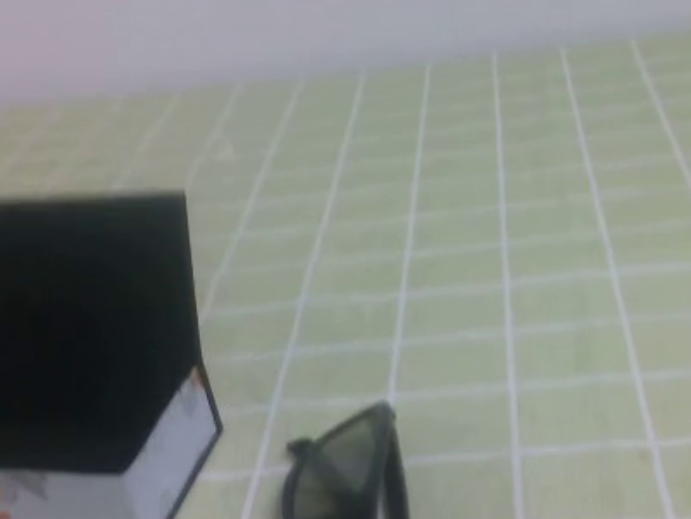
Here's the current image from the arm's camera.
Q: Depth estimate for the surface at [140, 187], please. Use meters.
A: about 0.656 m
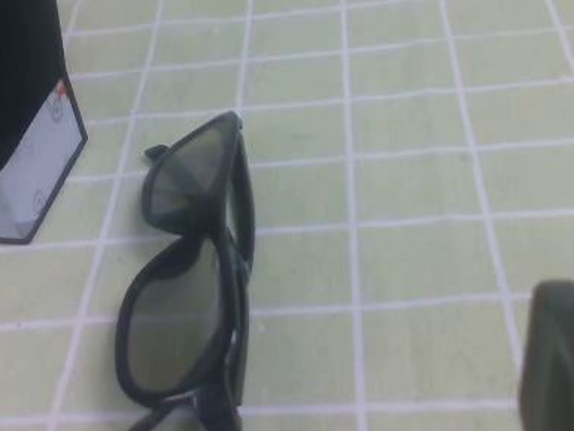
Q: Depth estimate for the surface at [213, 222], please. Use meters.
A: about 0.322 m
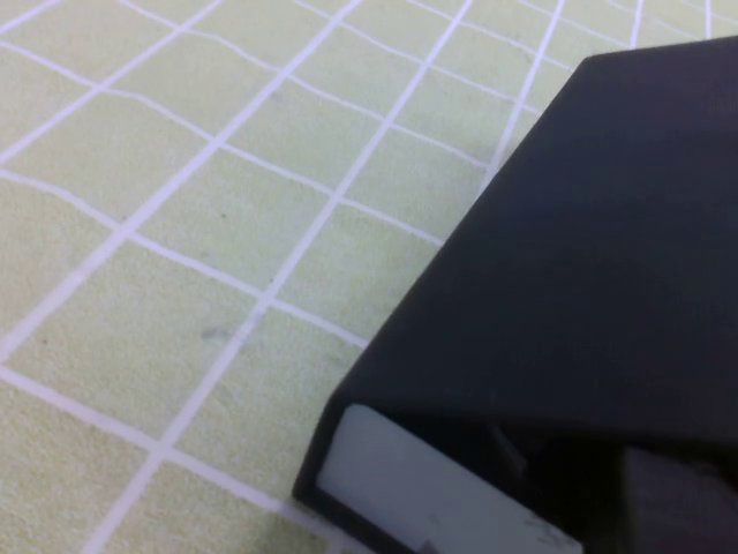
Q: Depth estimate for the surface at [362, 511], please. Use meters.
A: about 0.137 m
